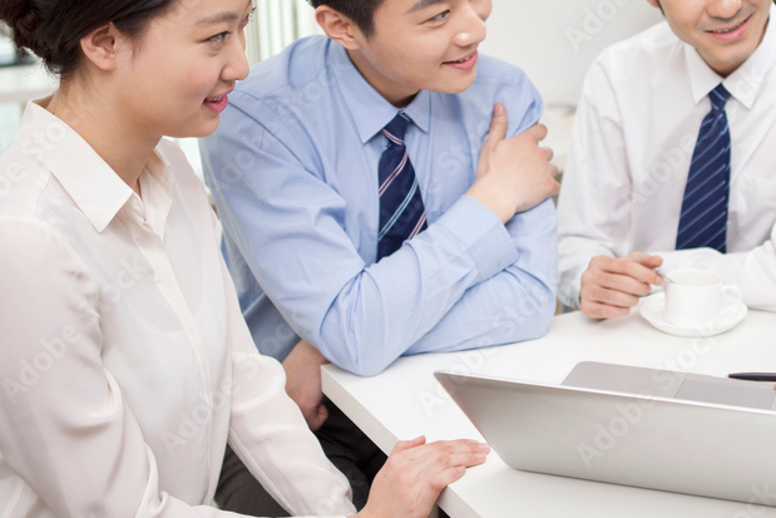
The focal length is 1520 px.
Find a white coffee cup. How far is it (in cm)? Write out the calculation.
Position in the image: (696, 297)
Edges: (665, 301), (741, 292)
Apparent span = √((741 − 665)² + (301 − 292)²) = 77 px
Physical span ≈ 8.1 cm
Distance from the camera = focal length × physical span ÷ apparent span = 1520 × 8.1 ÷ 77 = 159.9 cm
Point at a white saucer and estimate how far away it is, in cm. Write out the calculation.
Position in the image: (711, 329)
Edges: (638, 312), (745, 317)
Apparent span = √((745 − 638)² + (317 − 312)²) = 107 px
Physical span ≈ 11.5 cm
Distance from the camera = focal length × physical span ÷ apparent span = 1520 × 11.5 ÷ 107 = 163.4 cm
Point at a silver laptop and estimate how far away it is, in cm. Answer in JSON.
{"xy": [678, 437], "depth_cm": 122.8}
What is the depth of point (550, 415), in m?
1.253
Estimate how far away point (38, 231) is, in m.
1.232
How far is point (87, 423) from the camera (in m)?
1.234
